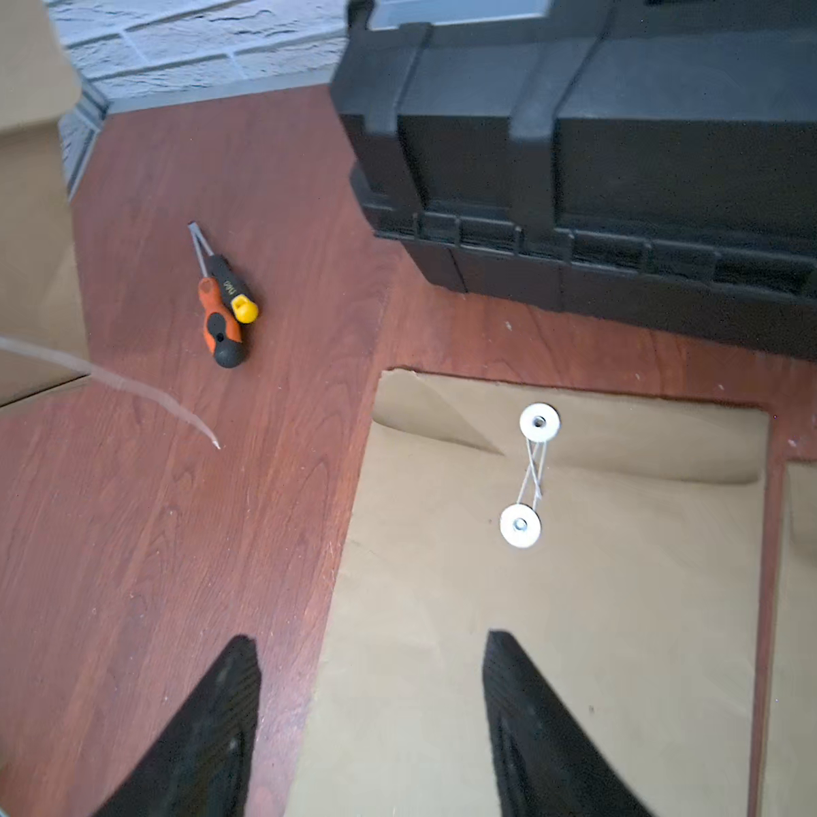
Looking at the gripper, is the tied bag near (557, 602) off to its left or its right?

right

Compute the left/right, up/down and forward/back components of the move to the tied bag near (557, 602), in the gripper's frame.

right: 10.7 centimeters; down: 13.2 centimeters; forward: 13.1 centimeters

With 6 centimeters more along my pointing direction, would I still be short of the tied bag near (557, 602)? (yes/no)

yes

